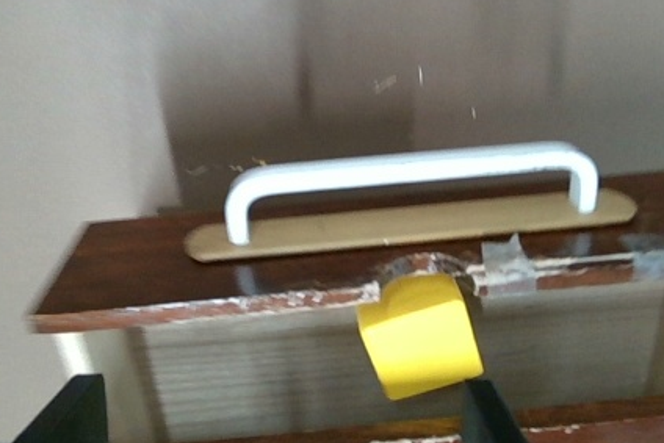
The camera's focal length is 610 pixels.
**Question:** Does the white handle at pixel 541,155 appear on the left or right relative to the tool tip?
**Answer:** Right.

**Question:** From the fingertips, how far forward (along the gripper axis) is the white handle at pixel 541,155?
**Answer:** 107 mm.

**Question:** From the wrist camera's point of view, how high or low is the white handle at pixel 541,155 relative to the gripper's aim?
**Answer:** Up 55 mm.

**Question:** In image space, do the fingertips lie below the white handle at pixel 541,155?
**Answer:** Yes.

